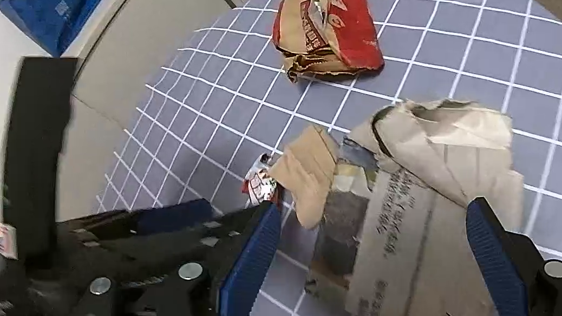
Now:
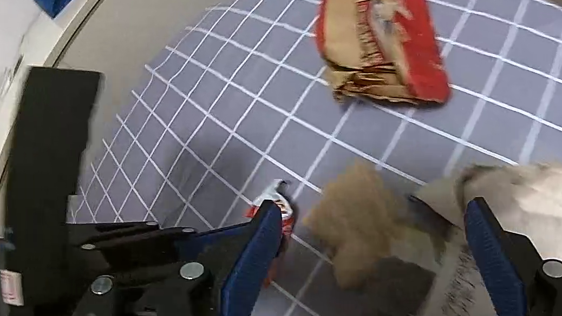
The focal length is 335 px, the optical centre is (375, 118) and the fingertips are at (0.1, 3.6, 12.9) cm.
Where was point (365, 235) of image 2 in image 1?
[317, 177]
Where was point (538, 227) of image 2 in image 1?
[459, 157]
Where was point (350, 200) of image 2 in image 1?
[306, 154]
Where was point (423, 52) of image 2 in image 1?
[359, 34]
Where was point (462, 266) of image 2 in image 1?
[391, 191]
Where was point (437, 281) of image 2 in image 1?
[370, 205]
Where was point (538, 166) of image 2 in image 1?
[455, 105]
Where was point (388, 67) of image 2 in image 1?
[327, 48]
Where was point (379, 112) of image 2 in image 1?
[329, 88]
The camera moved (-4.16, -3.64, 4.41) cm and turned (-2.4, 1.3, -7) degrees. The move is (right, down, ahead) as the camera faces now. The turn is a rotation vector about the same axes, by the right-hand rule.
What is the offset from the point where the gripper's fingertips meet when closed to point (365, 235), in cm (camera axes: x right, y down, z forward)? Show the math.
Match in image 1: (317, 177)
Lens distortion: small
Corrected for the turn = (317, 177) rotated by (2.4, -1.3, 7) degrees = (304, 155)
Parallax in y = 155 − 235 = -80 px
Pixels from centre = 155 − 118 = 37 px
Depth = (focal length × move down − pixels from centre × move ahead) ÷ parallax = (335 × (-3.64) − 37 × 4.41) ÷ (-80) = (-1219.4 − 163.17) ÷ (-80) = -1382.57 ÷ (-80) = 17.3 cm
Right of the camera ≈ -0.5 cm
Down from the camera ≈ 6.2 cm
Offset = (right, down, depth) − fingertips = (-0.5, 6.2, 17.3) − (0.1, 3.6, 12.9) = (-0.6, 2.6, 4.4) cm
Between the fingers? no
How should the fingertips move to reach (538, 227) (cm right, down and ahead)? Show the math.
Match in image 1: (459, 157)
Lens distortion: too large to triangulate
Depth by eye ≈ 14.6 cm
Right of the camera ≈ 8.1 cm
Down from the camera ≈ 5.4 cm
Offset = (right, down, depth) − fingertips = (8.1, 5.4, 14.6) − (0.1, 3.6, 12.9) = (8.0, 1.8, 1.7) cm
Between the fingers? no
